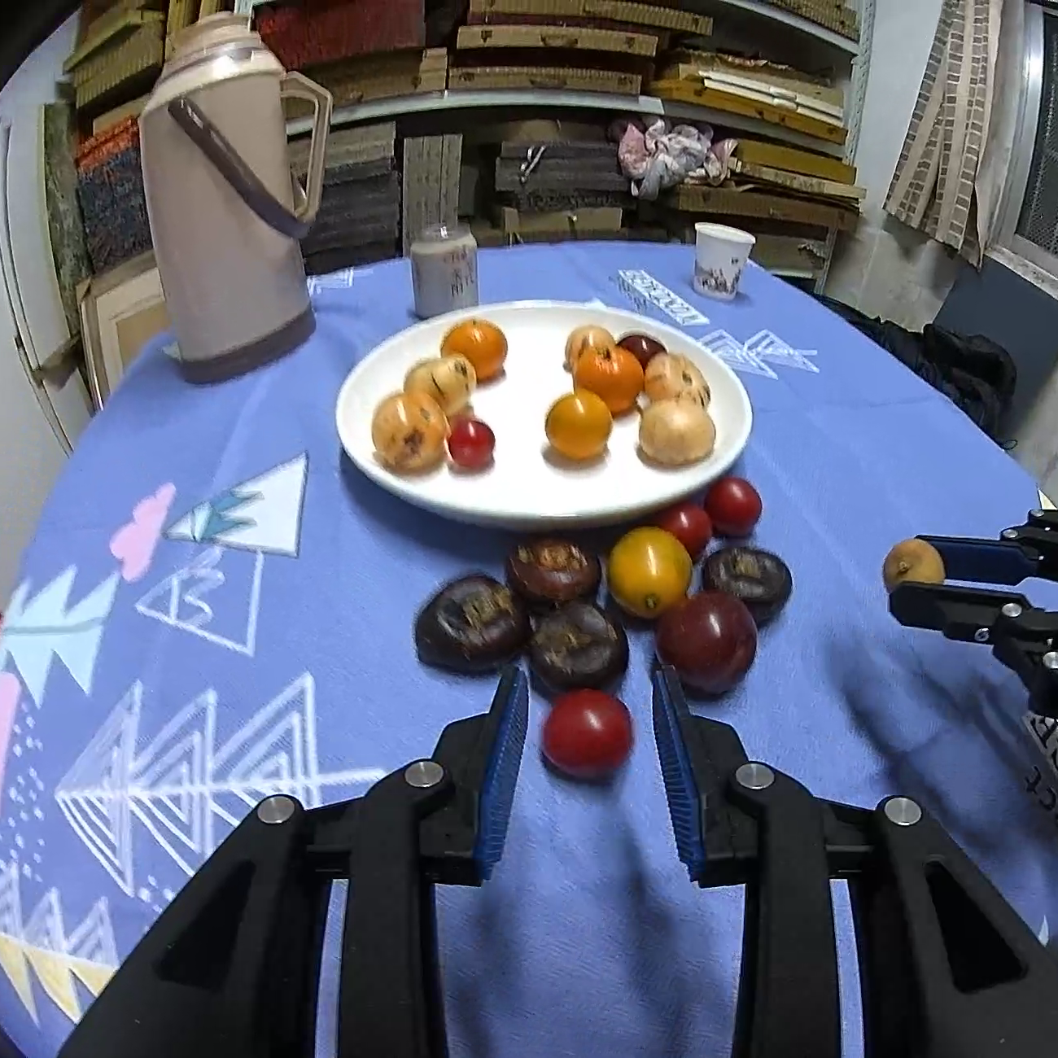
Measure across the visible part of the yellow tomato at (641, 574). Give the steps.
True size: about 3.7 cm
Edges: (612, 596), (682, 546)
Apparent size = sqrt((682 - 612)^2 + (596 - 546)^2) = 86 px
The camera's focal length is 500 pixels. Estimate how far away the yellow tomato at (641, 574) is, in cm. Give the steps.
Distance = focal length * true size / apparent size = 500 * 3.7 / 86 = 21.5 cm
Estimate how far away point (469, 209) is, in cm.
143.9
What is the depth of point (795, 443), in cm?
33.2
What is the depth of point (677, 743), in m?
0.092
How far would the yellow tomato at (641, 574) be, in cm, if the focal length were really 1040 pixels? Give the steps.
Distance = focal length * true size / apparent size = 1040 * 3.7 / 86 = 44.7 cm
